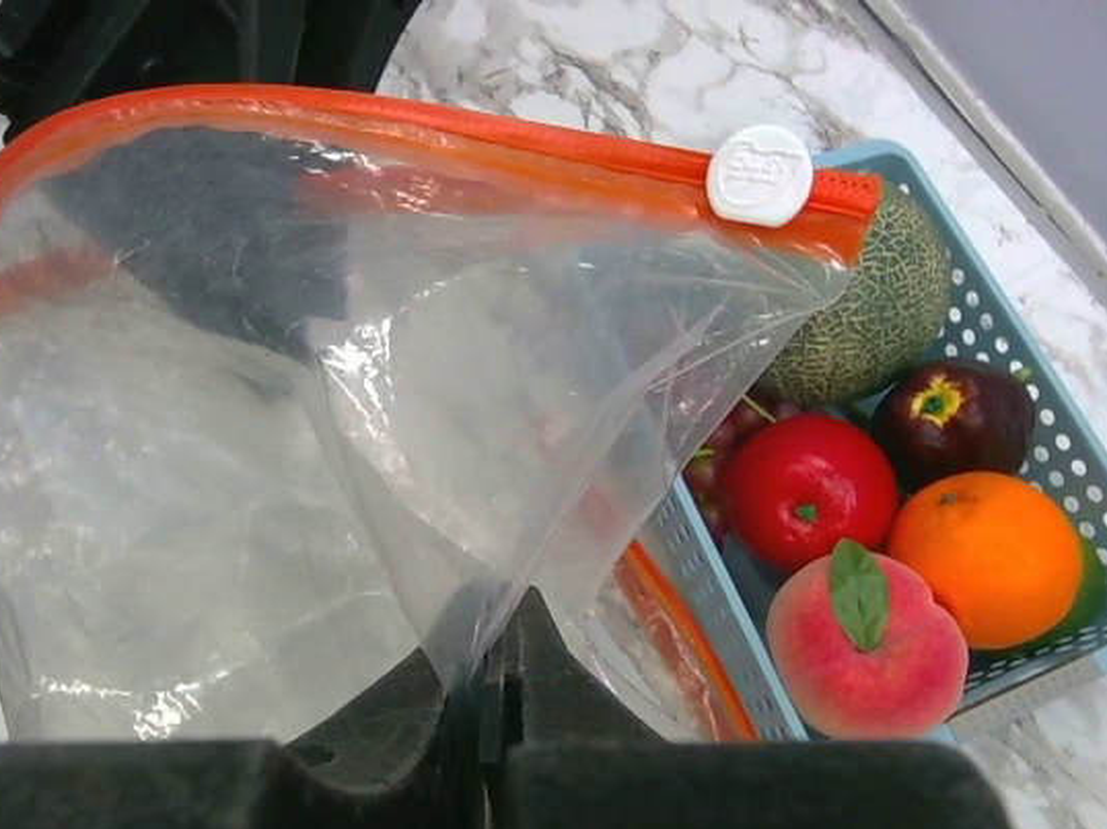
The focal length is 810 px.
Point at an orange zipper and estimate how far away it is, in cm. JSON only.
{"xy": [626, 175], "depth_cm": 13.8}
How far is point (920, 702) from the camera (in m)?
0.315
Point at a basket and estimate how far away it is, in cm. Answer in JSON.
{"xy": [727, 591], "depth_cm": 35.8}
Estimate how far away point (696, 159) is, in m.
0.133
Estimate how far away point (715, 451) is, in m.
0.422
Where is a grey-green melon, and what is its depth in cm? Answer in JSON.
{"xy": [887, 317], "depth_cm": 37.9}
